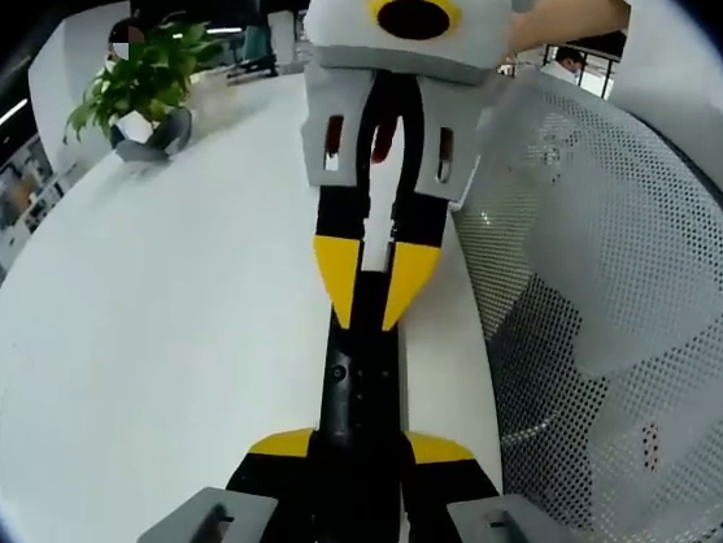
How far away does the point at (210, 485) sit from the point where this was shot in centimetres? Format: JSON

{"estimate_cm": 9.4}

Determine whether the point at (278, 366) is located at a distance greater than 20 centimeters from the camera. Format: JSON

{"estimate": false}

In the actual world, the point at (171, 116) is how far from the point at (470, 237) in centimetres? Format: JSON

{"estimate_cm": 57.9}

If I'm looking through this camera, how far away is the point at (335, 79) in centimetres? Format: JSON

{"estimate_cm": 10.7}

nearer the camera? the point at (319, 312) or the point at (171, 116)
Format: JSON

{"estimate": "point at (319, 312)"}

